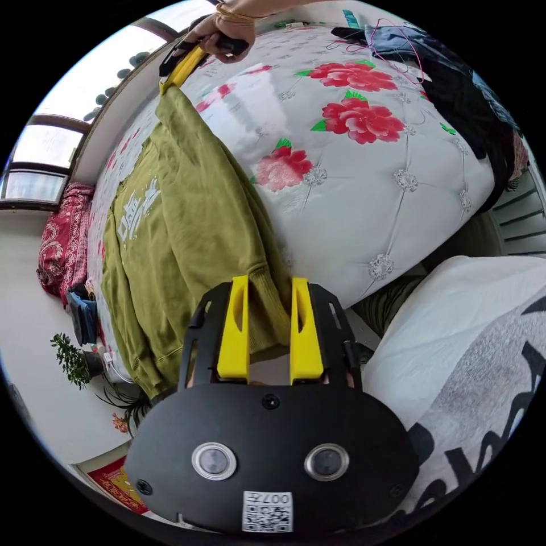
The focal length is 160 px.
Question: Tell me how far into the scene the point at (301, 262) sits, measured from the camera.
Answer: 6.9 inches

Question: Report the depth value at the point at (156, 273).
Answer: 8.8 inches

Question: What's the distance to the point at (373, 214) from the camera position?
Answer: 5.8 inches

